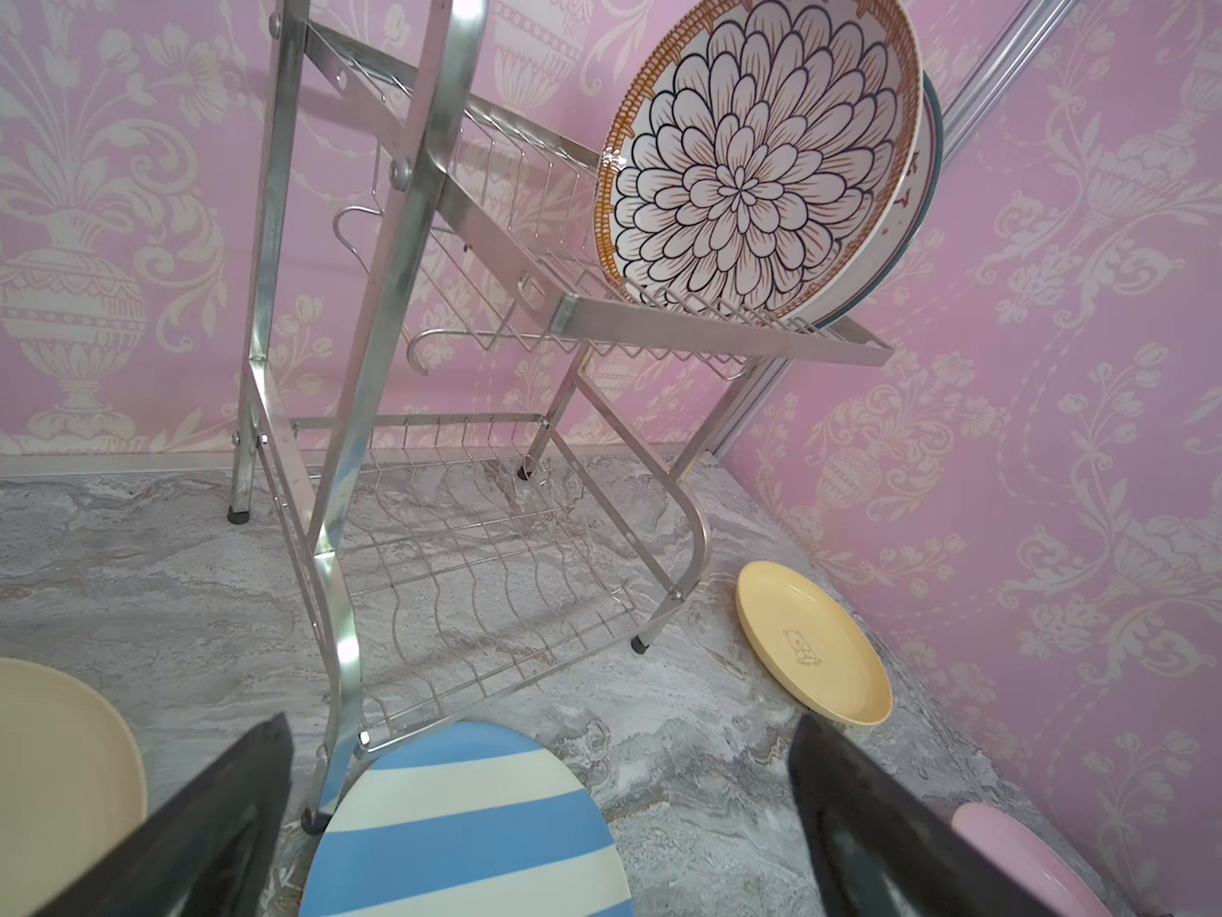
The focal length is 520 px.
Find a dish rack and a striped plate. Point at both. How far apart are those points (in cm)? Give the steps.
Dish rack: at (497, 571), depth ≈ 50.9 cm
Striped plate: at (467, 826), depth ≈ 33.4 cm
Offset in the image plane ≈ 11.6 cm
Depth offset = 50.9 - 33.4 = 17.5 cm
Straight-line distance = √(offset in the image plane² + depth offset²) = √(11.6² + 17.5²) = 21.0 cm
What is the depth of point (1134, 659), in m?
0.578
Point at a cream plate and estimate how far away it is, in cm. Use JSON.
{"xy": [808, 641], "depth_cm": 63.0}
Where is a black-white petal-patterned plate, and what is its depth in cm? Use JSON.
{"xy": [762, 135], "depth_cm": 33.0}
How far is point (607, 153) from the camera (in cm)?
37.9
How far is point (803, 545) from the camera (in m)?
0.859
